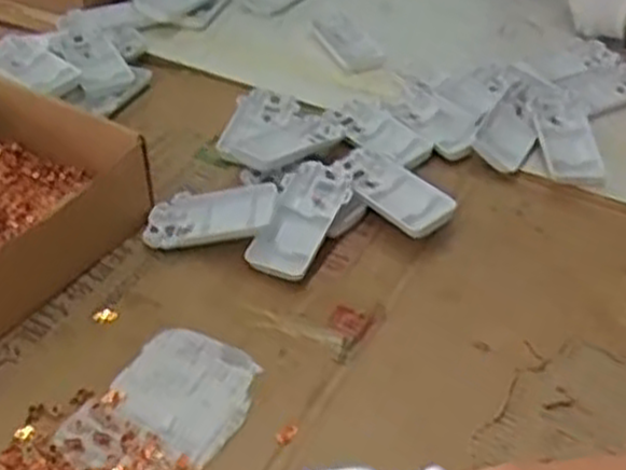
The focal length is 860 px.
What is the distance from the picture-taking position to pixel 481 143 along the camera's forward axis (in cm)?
67.2

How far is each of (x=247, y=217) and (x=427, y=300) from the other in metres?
0.134

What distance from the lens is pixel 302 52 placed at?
80.0 cm

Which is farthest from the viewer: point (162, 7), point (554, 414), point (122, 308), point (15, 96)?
point (162, 7)

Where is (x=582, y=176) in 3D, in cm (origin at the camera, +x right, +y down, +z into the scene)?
(20.8, -4.5, 65.8)

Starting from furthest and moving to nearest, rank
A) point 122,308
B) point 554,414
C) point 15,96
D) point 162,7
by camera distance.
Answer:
point 162,7, point 15,96, point 122,308, point 554,414

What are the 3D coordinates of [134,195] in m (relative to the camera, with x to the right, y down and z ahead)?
(-0.125, -0.028, 0.607)

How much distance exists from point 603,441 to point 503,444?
2.38 inches

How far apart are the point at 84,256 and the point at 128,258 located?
3.0cm

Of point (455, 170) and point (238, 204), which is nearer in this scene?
point (238, 204)

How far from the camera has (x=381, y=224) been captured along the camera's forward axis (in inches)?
24.27

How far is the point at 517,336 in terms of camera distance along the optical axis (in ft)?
1.799

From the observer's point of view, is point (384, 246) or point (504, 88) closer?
point (384, 246)

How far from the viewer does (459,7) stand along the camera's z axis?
879 mm

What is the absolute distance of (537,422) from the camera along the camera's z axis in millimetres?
504

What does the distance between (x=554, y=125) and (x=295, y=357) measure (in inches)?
11.95

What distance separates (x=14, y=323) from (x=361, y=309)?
22.0cm

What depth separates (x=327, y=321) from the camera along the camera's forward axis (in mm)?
555

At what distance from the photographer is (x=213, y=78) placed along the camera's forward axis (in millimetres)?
772

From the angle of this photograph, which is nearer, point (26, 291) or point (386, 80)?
point (26, 291)

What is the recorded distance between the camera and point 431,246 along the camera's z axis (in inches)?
23.94

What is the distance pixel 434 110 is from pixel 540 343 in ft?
0.775

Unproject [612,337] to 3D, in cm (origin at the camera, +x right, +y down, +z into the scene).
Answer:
(19.4, 6.7, 55.4)
